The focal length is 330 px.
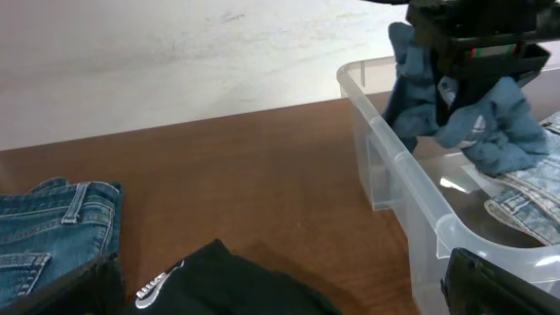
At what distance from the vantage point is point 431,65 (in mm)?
251

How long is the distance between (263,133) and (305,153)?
10.3 cm

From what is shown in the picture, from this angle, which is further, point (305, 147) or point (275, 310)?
point (305, 147)

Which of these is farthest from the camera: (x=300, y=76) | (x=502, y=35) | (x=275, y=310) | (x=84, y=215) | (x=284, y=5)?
(x=300, y=76)

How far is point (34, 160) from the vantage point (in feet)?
1.945

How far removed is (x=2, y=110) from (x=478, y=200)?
78.1cm

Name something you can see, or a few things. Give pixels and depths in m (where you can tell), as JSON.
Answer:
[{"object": "container", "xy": [389, 170]}, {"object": "blue cloth", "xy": [492, 133], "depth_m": 0.256}]

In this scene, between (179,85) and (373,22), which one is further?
(179,85)

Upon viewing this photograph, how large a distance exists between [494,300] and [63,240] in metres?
0.363

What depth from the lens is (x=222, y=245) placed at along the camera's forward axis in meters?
0.286

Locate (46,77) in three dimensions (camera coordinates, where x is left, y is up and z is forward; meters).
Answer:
(0.414, 0.142, 0.593)

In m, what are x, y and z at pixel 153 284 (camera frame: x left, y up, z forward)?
(0.092, -0.092, 0.245)

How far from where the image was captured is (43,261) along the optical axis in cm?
30.3

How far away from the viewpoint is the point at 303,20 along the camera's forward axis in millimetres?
558

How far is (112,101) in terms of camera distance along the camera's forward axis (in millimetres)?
618

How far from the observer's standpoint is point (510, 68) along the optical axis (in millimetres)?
211

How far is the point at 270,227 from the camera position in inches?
14.08

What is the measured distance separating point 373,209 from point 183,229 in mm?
210
